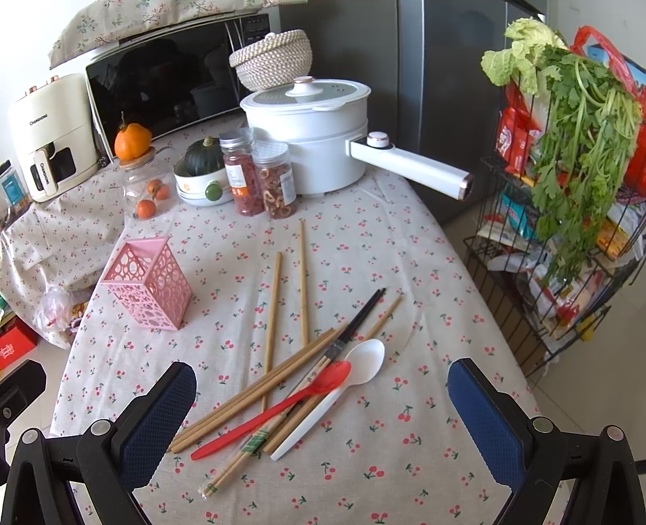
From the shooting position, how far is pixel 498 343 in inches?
11.92

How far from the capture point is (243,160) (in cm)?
44.7

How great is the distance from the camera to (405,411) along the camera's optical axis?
10.39 inches

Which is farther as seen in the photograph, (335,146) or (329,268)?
(335,146)

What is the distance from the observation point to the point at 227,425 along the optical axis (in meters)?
0.27

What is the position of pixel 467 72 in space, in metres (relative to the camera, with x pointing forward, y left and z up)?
(0.582, -0.370, 0.517)

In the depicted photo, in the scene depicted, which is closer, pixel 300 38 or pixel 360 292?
pixel 360 292

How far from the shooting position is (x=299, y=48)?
1.533 feet

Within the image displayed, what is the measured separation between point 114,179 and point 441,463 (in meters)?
0.84

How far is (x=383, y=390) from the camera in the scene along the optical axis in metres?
0.28

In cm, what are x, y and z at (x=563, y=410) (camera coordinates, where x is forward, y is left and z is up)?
(48.8, -57.5, -33.5)

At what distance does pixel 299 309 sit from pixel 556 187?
33.2 cm

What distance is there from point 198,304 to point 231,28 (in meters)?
0.62

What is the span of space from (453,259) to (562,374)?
0.53 m

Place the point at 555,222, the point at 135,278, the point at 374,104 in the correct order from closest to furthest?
the point at 555,222 → the point at 135,278 → the point at 374,104

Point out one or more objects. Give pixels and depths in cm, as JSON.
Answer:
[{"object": "squash", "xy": [202, 169], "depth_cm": 51.1}, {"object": "white plastic spoon", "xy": [339, 392], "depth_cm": 27.5}, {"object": "long handle", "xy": [412, 165], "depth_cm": 41.3}, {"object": "white electric pot", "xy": [307, 121], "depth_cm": 42.3}, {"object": "red plastic spoon", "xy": [278, 408], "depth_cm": 26.6}, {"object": "pink perforated utensil holder", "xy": [147, 280], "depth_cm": 28.6}]

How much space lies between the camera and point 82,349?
1.074ft

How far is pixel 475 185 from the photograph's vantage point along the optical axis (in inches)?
36.76
